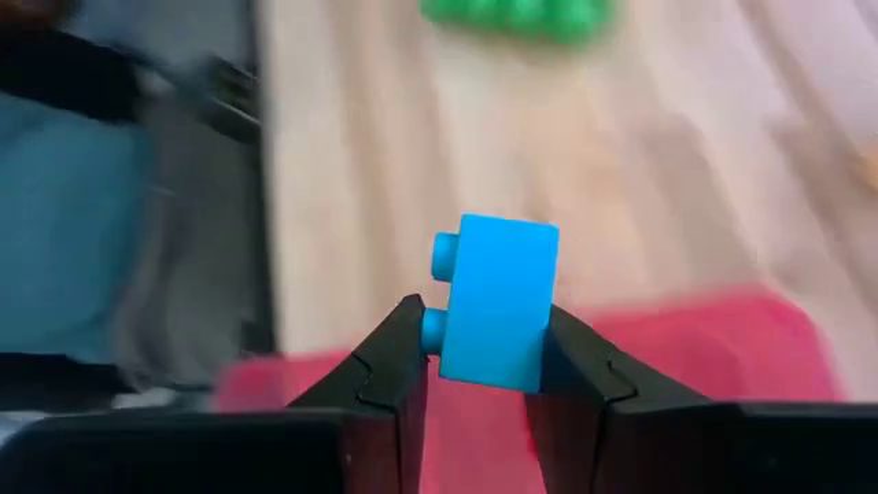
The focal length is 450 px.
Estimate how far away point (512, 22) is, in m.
0.28
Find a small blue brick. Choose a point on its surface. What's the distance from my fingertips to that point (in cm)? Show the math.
Where the fingertips would meet: at (479, 320), depth: about 10.9 cm
Small blue brick: at (497, 302), depth: about 9.1 cm
Forward = object depth - fingertip depth = 9.1 - 10.9 = -1.8 cm
Right of the fingertips: about 0.2 cm
Down from the fingertips: about -0.7 cm
Distance = sqrt(forward^2 + right^2 + down^2) = sqrt((-1.8)^2 + 0.2^2 + (-0.7)^2) = 1.9 cm
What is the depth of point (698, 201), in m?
0.23
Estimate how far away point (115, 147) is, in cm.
65.8
